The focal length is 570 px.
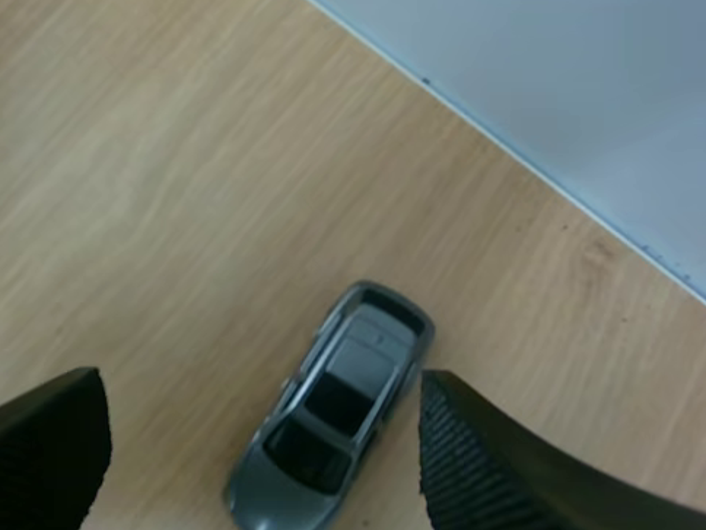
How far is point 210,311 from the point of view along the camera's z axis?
15.2 cm

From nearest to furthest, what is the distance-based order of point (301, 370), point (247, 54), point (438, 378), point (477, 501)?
point (477, 501), point (438, 378), point (301, 370), point (247, 54)

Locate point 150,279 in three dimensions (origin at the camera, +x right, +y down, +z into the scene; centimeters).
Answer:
(-5.5, 0.4, 15.1)

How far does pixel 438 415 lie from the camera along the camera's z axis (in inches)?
4.22

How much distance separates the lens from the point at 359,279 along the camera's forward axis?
159mm

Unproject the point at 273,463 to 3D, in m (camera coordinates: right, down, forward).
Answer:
(-0.018, 0.046, 0.131)

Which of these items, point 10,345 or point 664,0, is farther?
point 10,345

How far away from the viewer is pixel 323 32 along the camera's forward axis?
6.73 inches

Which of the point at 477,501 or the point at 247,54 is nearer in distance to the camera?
the point at 477,501

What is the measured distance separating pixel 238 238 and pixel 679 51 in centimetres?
11.1

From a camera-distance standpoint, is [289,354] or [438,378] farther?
[289,354]

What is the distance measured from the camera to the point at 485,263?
0.165 meters

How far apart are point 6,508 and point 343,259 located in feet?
0.327

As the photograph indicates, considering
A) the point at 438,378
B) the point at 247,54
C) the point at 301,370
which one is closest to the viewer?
the point at 438,378

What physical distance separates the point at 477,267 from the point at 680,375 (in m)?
0.066

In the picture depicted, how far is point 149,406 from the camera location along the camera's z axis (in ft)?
0.478

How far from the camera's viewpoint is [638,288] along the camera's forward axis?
171mm

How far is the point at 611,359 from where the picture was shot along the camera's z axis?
0.544ft

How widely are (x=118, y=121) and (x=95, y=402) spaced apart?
84 mm

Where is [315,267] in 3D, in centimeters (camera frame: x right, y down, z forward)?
(-1.0, 0.1, 15.8)

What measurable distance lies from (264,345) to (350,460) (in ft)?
0.128

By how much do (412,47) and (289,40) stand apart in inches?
1.48

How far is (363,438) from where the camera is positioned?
0.132 metres
